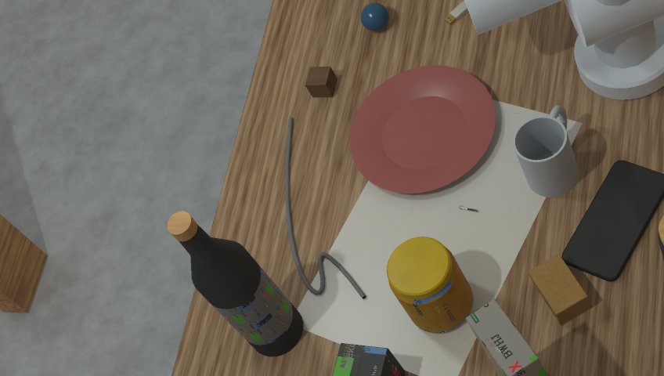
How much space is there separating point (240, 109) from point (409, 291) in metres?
1.64

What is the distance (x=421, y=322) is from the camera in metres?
1.51

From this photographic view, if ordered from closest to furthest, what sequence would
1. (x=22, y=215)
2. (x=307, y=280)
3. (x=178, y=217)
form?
(x=178, y=217), (x=307, y=280), (x=22, y=215)

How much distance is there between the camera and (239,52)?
3.12 metres

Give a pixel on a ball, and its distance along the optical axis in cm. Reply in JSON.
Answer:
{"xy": [374, 16], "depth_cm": 178.7}

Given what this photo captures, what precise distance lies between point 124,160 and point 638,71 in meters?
1.75

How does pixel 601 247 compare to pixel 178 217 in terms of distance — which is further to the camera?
pixel 601 247

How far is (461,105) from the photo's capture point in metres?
1.69

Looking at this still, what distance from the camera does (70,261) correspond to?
2963mm

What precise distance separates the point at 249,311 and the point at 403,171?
0.32 metres

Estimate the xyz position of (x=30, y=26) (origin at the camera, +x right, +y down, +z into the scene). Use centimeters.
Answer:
(-85.4, -45.8, 344.7)

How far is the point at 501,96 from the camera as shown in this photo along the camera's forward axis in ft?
5.53

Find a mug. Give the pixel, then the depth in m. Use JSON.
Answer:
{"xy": [543, 145], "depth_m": 1.592}

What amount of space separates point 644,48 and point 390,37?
0.40 meters

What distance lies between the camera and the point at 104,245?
9.687 feet

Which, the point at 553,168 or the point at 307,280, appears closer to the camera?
the point at 553,168

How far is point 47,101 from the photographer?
10.729 ft

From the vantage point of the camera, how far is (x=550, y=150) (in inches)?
63.08

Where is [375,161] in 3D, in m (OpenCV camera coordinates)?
(0.060, -0.036, 1.688)
